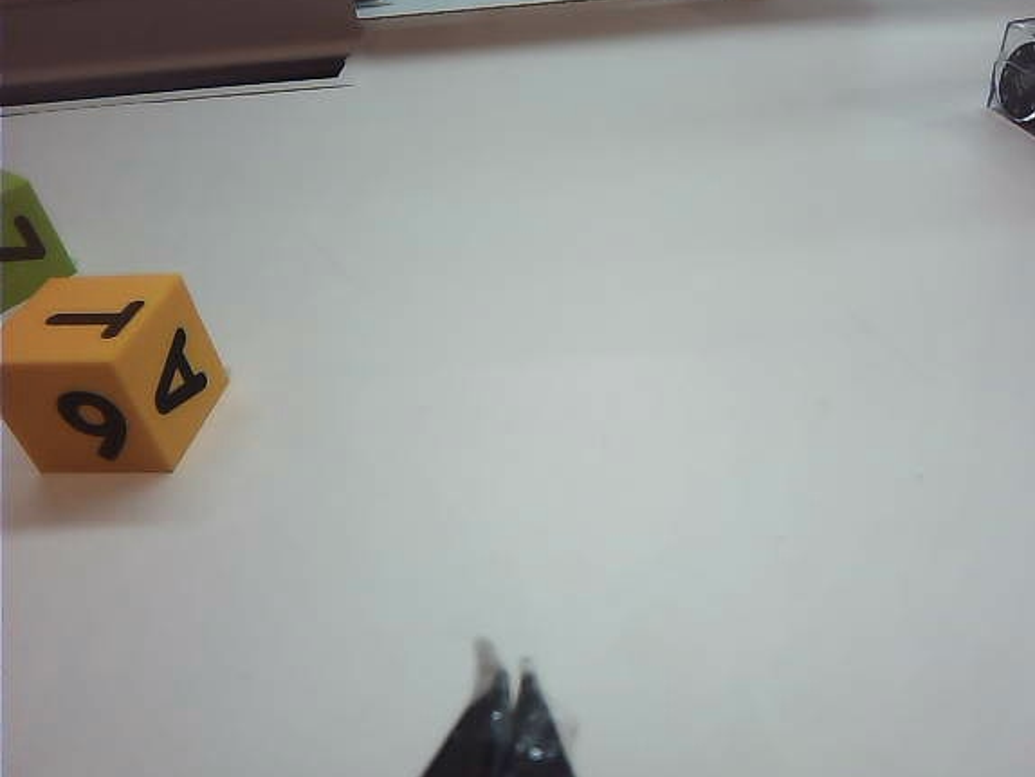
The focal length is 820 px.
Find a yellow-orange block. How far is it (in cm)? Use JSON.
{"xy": [114, 377], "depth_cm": 26.1}
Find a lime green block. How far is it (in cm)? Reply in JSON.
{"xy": [33, 255], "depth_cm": 38.2}
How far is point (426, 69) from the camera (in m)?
0.59
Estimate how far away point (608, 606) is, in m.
0.23
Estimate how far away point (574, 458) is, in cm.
27.9
